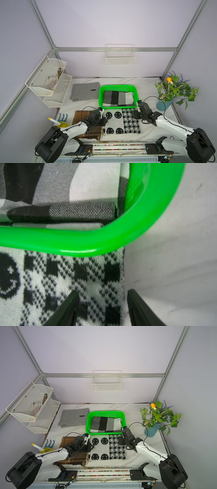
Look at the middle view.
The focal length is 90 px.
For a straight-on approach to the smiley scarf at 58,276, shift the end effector 5.6 centimetres left and 0.3 centimetres up.
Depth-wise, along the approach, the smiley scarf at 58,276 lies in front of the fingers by 2.1 centimetres.
